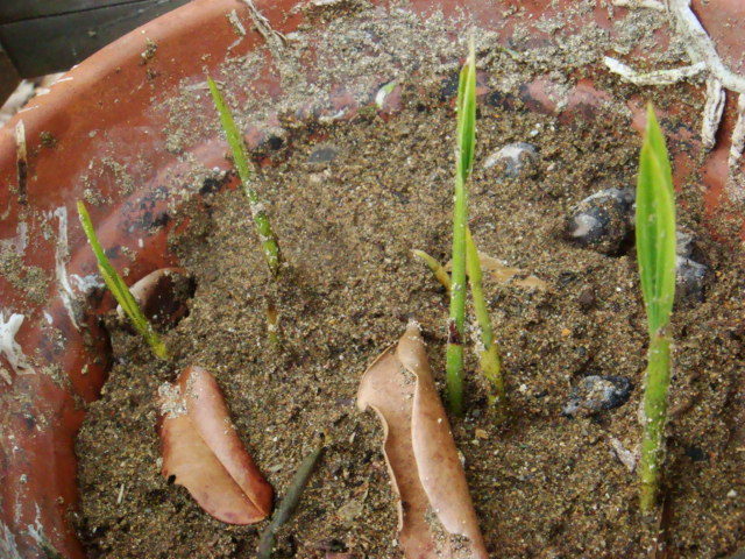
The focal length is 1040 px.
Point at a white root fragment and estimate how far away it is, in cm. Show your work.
Pixel: (653, 76)
Edge pixels: (608, 68), (702, 71)
Size in the image = sqrt((702 - 608)**2 + (71 - 68)**2) = 94 px
Real size ~ 2.8 cm
Depth = focal length * real size / size in the image = 1040 * 2.8 / 94 = 31.0 cm
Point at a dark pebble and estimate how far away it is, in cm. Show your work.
Pixel: (688, 271)
Edge pixels: (683, 232), (692, 302)
Size in the image = sqrt((692 - 683)**2 + (302 - 232)**2) = 71 px
Real size ~ 1.9 cm
Depth = focal length * real size / size in the image = 1040 * 1.9 / 71 = 27.8 cm
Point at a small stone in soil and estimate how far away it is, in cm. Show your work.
Pixel: (597, 395)
Edge pixels: (565, 405), (630, 383)
Size in the image = sqrt((630 - 565)**2 + (405 - 383)**2) = 69 px
Real size ~ 1.7 cm
Depth = focal length * real size / size in the image = 1040 * 1.7 / 69 = 25.6 cm
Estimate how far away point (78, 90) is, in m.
0.31
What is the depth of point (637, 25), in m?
0.32
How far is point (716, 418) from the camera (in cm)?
25.5
